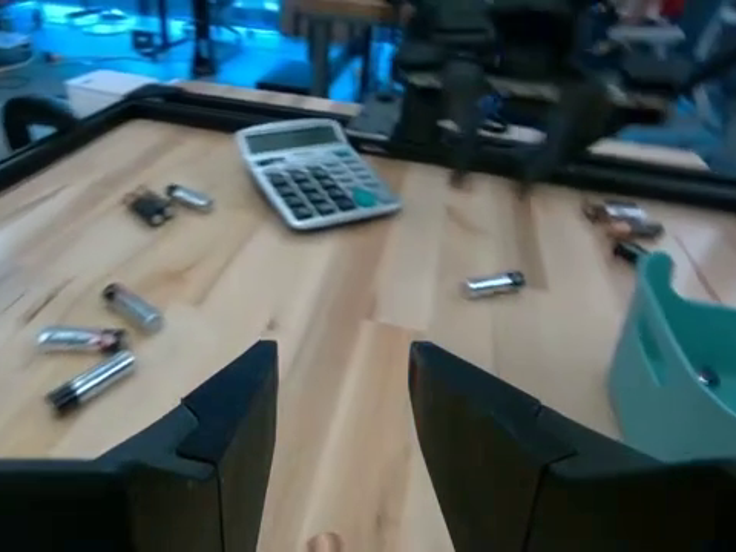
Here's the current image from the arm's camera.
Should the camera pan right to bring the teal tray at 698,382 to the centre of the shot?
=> Yes
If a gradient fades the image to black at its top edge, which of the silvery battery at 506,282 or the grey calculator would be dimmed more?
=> The grey calculator
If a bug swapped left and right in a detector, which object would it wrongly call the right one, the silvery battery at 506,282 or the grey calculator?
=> The grey calculator
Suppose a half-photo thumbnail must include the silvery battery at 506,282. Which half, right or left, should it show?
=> Right
